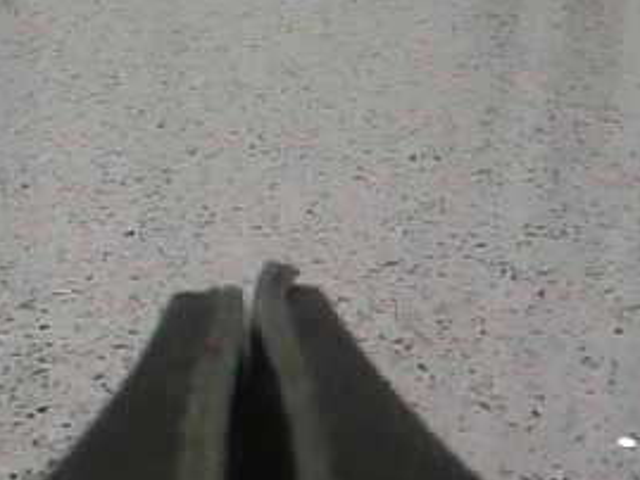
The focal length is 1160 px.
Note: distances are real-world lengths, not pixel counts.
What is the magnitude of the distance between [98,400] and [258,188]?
9.7 centimetres

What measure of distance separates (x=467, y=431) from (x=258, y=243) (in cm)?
8.3

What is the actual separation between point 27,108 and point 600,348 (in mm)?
197

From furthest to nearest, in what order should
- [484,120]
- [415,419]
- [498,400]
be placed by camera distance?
[484,120]
[498,400]
[415,419]

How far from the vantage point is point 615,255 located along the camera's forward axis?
0.300 m

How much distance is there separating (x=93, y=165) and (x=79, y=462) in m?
0.258

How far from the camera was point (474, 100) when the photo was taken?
379 millimetres

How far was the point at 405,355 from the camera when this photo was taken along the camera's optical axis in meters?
0.262

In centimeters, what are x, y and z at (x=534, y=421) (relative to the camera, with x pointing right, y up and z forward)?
(4.3, -3.6, 24.5)

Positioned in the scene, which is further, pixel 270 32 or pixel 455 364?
pixel 270 32

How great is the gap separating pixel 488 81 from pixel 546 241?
0.337 ft

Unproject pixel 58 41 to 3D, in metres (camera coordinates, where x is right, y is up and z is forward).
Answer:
(-0.096, 0.073, 0.420)

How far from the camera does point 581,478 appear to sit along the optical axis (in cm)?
23.1

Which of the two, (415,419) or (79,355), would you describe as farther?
(79,355)

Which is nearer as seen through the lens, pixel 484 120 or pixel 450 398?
pixel 450 398

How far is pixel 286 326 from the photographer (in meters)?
0.110

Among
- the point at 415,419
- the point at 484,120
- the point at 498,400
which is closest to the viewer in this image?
the point at 415,419

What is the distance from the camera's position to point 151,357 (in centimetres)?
10.5

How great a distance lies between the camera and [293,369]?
0.102m

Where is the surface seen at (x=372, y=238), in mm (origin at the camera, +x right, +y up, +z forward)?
(13, 0, 304)

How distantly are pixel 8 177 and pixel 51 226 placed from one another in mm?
33

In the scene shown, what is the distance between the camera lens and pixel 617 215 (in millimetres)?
317

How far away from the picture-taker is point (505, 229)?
1.018 ft
